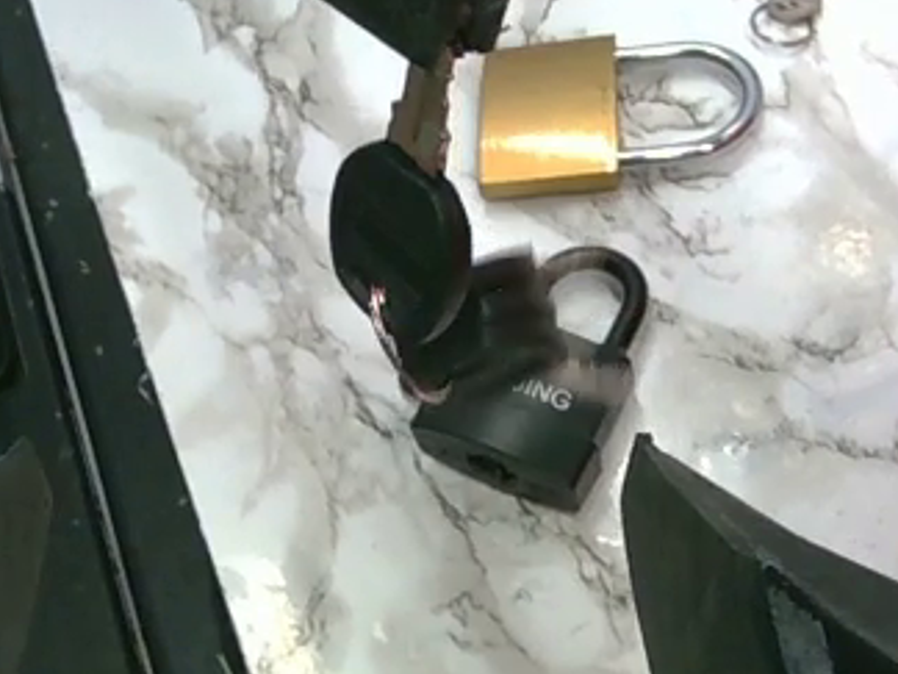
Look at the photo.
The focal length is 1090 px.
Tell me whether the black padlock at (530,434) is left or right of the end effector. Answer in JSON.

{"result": "right"}

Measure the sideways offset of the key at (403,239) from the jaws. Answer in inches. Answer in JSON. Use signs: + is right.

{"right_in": 0.4}

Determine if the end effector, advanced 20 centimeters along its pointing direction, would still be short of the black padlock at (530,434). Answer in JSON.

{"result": false}

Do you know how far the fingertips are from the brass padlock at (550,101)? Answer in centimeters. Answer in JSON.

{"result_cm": 27.9}

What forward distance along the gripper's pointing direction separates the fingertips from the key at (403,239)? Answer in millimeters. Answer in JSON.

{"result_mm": 28}

